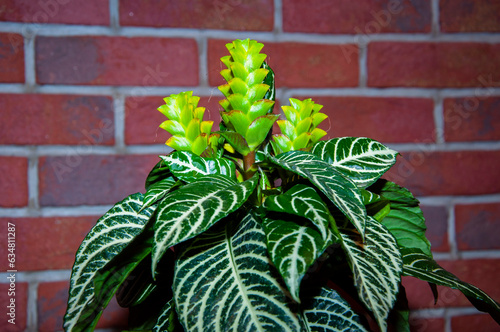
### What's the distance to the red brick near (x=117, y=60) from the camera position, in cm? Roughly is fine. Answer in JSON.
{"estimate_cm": 73}

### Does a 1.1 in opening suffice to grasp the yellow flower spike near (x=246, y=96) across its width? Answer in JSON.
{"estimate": false}

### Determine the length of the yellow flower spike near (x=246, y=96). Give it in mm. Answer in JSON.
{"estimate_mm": 117}

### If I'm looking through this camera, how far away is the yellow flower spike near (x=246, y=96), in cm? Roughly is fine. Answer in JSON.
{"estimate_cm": 50}

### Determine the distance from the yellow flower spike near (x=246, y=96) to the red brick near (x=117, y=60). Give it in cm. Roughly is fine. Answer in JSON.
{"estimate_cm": 32}

